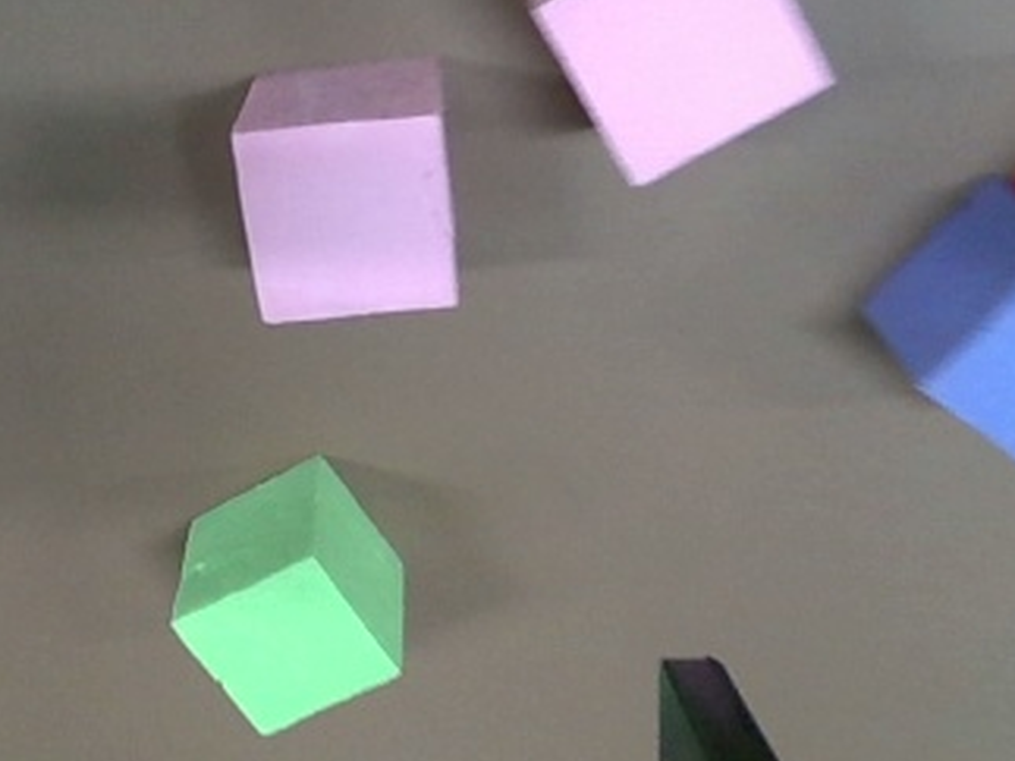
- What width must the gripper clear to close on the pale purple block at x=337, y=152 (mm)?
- 60 mm
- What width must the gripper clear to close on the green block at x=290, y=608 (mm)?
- 83 mm
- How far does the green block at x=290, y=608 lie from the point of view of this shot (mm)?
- 416 mm
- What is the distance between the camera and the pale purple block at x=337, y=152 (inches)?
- 13.8 in
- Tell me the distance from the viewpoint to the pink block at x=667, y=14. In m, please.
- 0.326 m
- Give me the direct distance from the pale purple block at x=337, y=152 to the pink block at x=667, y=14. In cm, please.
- 9.9 cm
